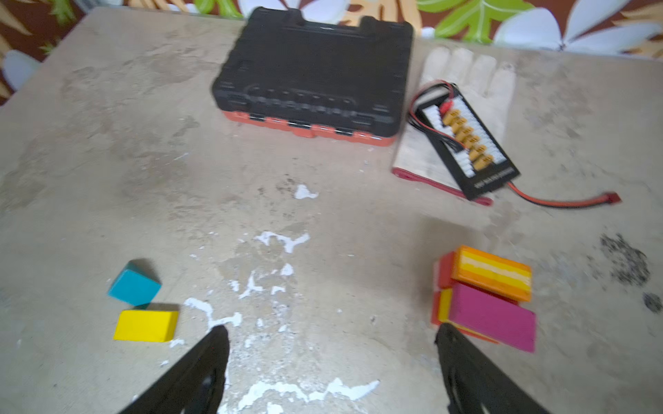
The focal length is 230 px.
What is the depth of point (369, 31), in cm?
34.1
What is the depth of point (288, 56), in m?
0.334
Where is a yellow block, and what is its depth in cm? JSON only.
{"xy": [141, 325], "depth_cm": 25.2}
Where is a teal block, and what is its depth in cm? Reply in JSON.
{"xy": [134, 288], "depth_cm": 26.5}
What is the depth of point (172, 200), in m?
0.322
